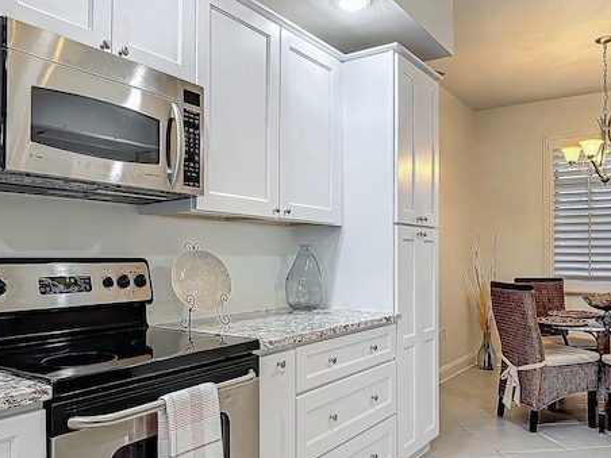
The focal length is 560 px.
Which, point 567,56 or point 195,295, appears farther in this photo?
point 567,56

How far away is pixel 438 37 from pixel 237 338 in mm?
2211

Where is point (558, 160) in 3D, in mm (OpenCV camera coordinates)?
(2526, -681, 5715)

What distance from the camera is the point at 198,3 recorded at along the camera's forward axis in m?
2.15

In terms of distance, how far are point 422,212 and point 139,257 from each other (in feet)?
5.44

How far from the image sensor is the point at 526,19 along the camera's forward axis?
386cm

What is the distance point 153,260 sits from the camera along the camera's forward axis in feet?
7.59

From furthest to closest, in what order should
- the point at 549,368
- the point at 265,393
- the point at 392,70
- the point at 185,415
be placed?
the point at 549,368, the point at 392,70, the point at 265,393, the point at 185,415

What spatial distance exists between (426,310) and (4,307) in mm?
2264

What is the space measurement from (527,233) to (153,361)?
16.8 feet

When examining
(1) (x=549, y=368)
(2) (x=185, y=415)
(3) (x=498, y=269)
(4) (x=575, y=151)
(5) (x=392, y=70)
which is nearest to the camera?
(2) (x=185, y=415)

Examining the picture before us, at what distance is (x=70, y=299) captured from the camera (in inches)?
75.4

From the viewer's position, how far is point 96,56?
1.72 metres

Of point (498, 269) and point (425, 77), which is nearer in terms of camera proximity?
point (425, 77)

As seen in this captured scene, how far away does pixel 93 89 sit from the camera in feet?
5.59

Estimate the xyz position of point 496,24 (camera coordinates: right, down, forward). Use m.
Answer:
(1.30, -1.39, 3.95)

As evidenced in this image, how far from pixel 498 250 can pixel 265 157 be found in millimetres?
4193

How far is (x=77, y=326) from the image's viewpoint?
195cm

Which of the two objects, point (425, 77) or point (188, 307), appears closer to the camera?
point (188, 307)

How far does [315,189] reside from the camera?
2.83 meters

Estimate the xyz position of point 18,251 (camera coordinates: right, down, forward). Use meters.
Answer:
(-0.96, 0.08, 1.84)

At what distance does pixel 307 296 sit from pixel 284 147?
80cm

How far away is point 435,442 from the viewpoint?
3532mm
